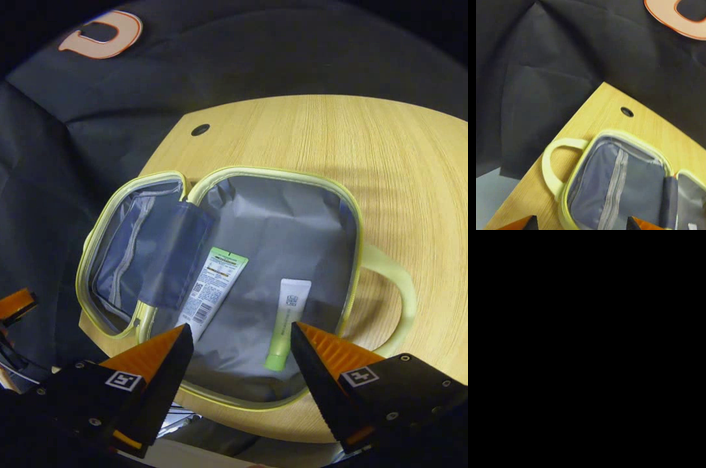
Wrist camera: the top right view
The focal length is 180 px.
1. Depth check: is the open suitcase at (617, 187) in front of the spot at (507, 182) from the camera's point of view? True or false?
true
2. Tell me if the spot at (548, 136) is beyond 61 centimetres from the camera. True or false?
true
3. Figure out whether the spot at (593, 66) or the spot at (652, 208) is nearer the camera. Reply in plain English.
The spot at (652, 208) is closest.
